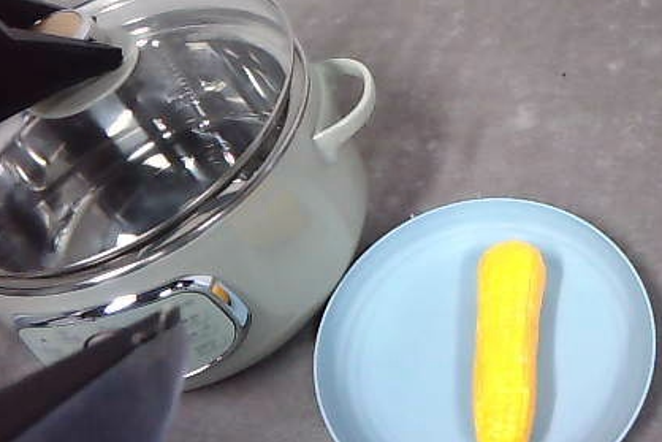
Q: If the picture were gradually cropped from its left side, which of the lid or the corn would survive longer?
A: the corn
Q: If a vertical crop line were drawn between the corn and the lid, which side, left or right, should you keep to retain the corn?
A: right
